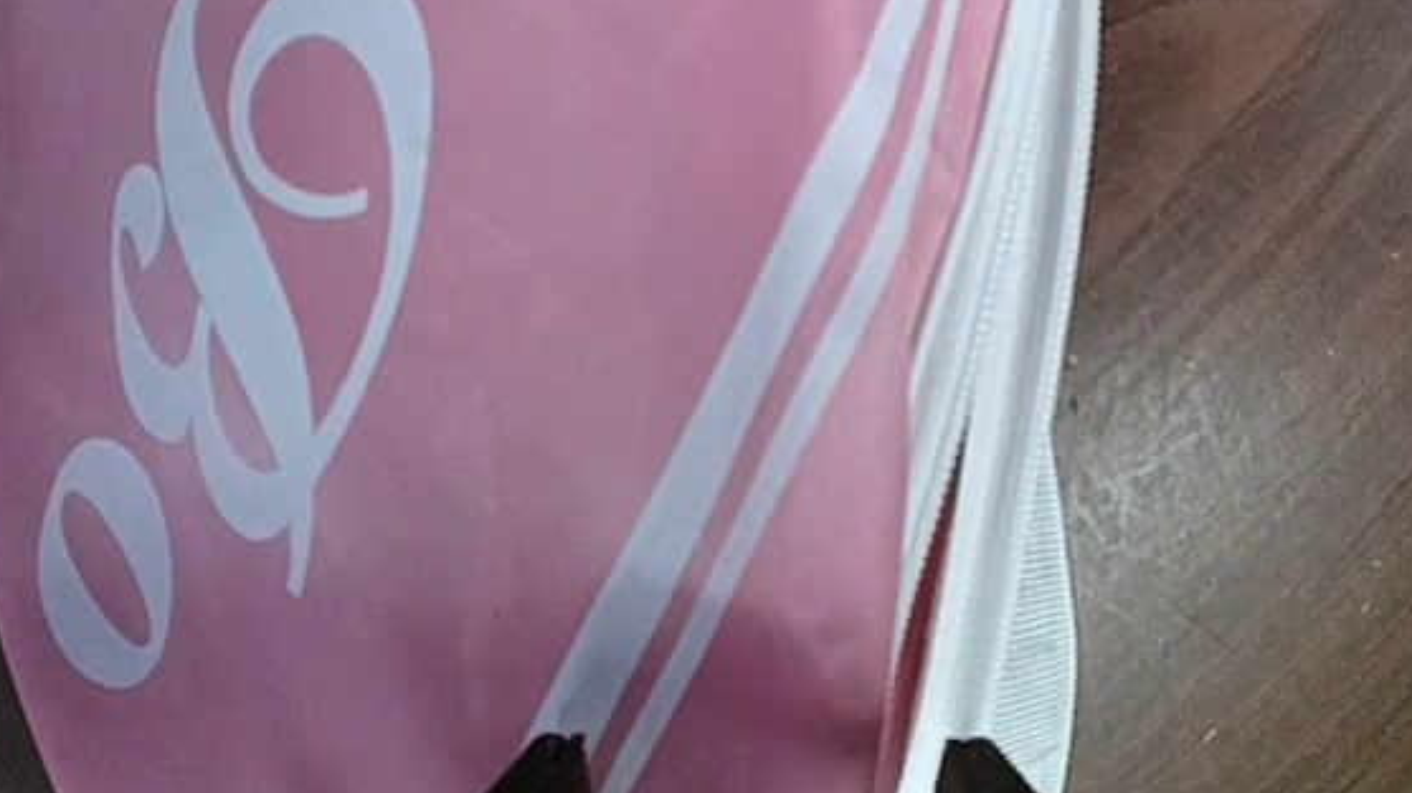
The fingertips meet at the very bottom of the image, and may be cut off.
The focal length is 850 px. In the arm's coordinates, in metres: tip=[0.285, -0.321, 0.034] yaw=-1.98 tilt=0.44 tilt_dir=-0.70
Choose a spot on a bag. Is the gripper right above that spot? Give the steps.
Bag: pixel (510, 138)
Where the gripper would land: (744, 716)
Gap right in the image ≈ -0.031 m
Gap up in the image ≈ 0.078 m
Image right, in the arm's axes = (cos(yaw), sin(yaw)) = (cos(-1.98), sin(-1.98)) = (-0.398, -0.917)
Image up, in the arm's axes = (-sin(yaw), cos(yaw)) = (0.917, -0.398)
Move = gap right · image right + gap up · image up = -0.031 · (-0.398, -0.917) + 0.078 · (0.917, -0.398) = (0.084, -0.003) m
New position = tip + move = (0.285, -0.321) + (0.084, -0.003) = (0.369, -0.324) m
Distance to move = √(0.084² + (-0.003)²) = 0.084 m
Lined up (within 0.02 m)? 0.084 ≥ 0.02, so no
